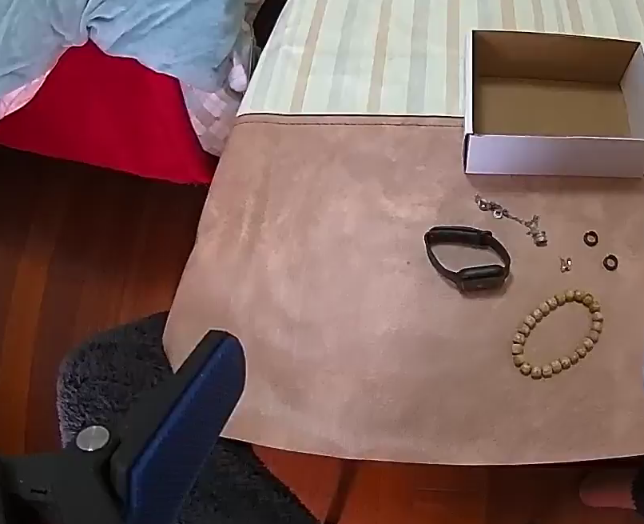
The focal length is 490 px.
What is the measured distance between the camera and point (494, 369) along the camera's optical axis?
0.376 m

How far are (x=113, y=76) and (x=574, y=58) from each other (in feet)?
1.882

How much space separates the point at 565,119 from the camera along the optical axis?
0.425 m

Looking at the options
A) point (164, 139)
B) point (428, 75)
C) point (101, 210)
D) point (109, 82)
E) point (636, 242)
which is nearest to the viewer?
point (636, 242)

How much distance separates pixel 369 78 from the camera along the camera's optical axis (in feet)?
1.603

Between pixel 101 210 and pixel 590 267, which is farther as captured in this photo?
pixel 101 210

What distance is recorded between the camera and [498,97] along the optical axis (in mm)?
447

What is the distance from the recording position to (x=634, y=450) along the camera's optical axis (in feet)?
1.068

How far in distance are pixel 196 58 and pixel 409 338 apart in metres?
0.386

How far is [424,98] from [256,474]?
385 mm

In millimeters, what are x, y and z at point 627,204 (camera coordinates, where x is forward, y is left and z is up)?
(388, -280, 48)

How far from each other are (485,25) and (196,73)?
34.2 cm

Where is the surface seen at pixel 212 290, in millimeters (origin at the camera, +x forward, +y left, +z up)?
(450, 102, -28)

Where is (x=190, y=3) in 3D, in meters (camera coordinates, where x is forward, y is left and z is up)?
(0.483, 0.162, 0.276)

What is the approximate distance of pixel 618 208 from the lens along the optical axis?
1.276ft

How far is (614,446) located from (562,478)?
0.448 m

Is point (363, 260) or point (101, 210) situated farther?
point (101, 210)

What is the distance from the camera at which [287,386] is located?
41.0cm

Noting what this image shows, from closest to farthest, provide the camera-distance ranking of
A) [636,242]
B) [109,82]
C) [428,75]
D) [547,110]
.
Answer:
[636,242], [547,110], [428,75], [109,82]

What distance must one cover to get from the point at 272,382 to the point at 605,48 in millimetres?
437

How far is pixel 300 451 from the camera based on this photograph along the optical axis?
1.271 feet

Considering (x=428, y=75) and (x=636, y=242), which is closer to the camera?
(x=636, y=242)

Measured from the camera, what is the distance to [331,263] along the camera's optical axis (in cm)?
43.5
